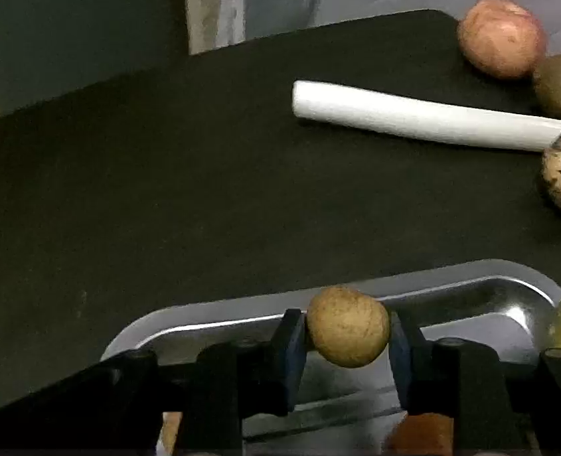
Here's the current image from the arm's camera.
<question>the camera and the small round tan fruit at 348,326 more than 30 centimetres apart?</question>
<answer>No</answer>
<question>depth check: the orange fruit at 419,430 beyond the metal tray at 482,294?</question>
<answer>No</answer>
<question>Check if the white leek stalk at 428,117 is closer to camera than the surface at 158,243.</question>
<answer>No</answer>
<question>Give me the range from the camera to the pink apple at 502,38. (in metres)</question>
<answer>About 0.306 metres.</answer>
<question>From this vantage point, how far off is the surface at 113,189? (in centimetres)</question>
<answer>Maybe 25.2 centimetres.</answer>
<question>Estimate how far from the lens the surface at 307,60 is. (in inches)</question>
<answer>The surface at 307,60 sits about 13.2 inches away.</answer>
